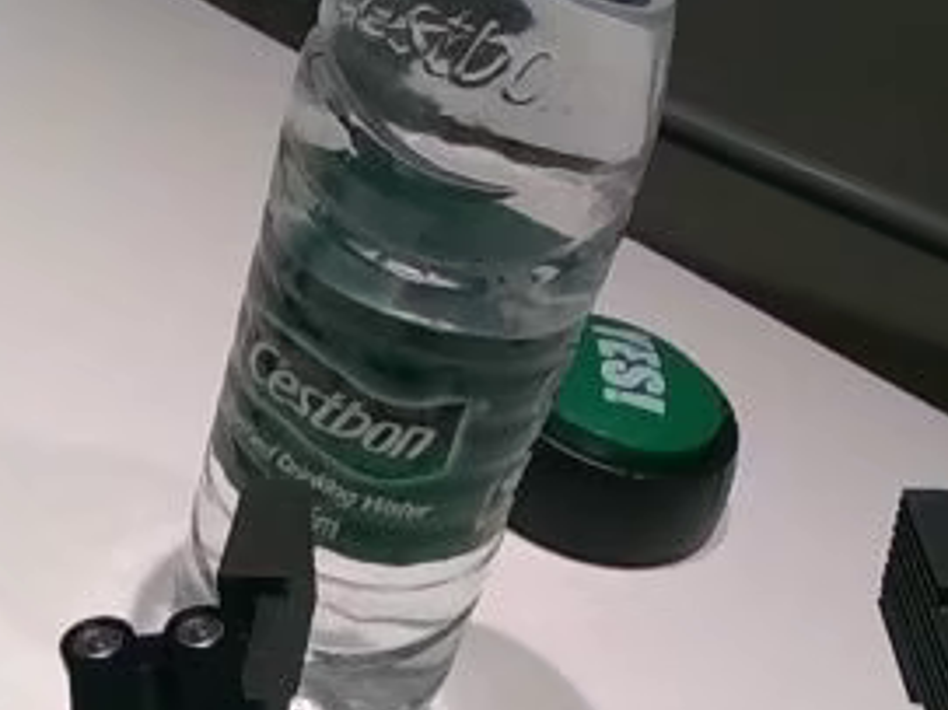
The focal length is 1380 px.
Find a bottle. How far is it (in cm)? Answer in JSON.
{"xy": [470, 131], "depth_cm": 21.3}
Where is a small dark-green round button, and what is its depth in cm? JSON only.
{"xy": [624, 487], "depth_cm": 37.8}
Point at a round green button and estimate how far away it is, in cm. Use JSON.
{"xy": [638, 407], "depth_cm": 38.7}
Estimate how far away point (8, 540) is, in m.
0.33
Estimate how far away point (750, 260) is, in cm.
107.2
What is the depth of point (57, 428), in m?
0.37
